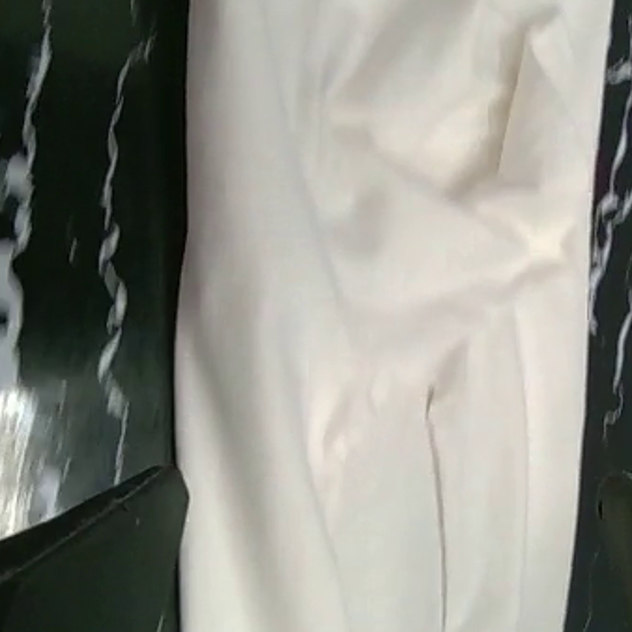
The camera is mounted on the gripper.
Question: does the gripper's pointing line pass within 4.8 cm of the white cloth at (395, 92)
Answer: yep

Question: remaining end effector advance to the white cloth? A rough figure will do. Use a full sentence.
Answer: In the gripper's forward direction, the gap from the tips to the white cloth measures 22 cm.

